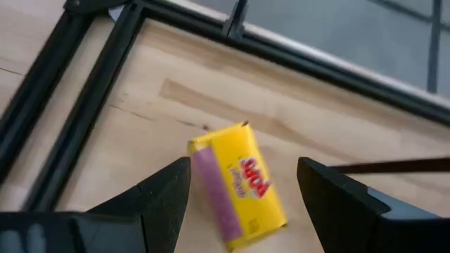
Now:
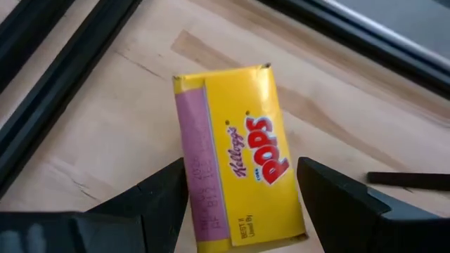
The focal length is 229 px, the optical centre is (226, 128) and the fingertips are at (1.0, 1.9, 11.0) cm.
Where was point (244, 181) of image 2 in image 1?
[245, 200]
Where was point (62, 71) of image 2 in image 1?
[72, 134]
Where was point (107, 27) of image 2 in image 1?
[102, 87]
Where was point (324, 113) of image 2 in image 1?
[289, 128]
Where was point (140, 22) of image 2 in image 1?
[128, 77]
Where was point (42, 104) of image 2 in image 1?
[61, 163]
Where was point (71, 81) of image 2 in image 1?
[80, 138]
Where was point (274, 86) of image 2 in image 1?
[254, 137]
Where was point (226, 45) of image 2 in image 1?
[204, 85]
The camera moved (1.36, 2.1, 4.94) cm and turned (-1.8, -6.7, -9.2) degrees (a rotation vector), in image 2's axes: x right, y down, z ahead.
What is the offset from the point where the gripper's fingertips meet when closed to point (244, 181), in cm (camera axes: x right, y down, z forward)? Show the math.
In image 1: (245, 200)
Lens distortion: small
With the camera's turn undone = (245, 200) rotated by (1.8, 6.7, 9.2) degrees = (261, 197)
Parallax in x = 261 − 244 = 17 px
Pixels from centre = 261 − 226 = 35 px
Depth = (focal length × move right − pixels from centre × move ahead) ÷ parallax = (229 × 1.36 − 35 × 4.94) ÷ 17 = (311.44 − 172.9) ÷ 17 = 138.54 ÷ 17 = 8.1 cm
Right of the camera = (x − centre x) × depth ÷ focal length = (244 − 226) × 8.1 ÷ 229 = 0.6 cm
Down from the camera = (y − centre y) × depth ÷ focal length = (181 − 128) × 8.1 ÷ 229 = 1.9 cm
Offset = (right, down, depth) − fingertips = (0.6, 1.9, 8.1) − (1.0, 1.9, 11.0) = (-0.4, 0.0, -2.9) cm
Between the fingers? maybe
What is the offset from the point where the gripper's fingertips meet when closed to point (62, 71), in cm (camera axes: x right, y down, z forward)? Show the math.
In image 1: (72, 134)
Lens distortion: small
With the camera's turn undone = (72, 134) rotated by (1.8, 6.7, 9.2) degrees = (109, 106)
Parallax in x = 109 − 62 = 47 px
Pixels from centre = 109 − 226 = -117 px
Depth = (focal length × move right − pixels from centre × move ahead) ÷ parallax = (229 × 1.36 − (-117) × 4.94) ÷ 47 = (311.44 − (-577.98)) ÷ 47 = 889.42 ÷ 47 = 18.9 cm
Right of the camera ≈ -13.8 cm
Down from the camera ≈ -4.8 cm
Offset = (right, down, depth) − fingertips = (-13.8, -4.8, 18.9) − (1.0, 1.9, 11.0) = (-14.8, -6.7, 7.9) cm
Between the fingers? no
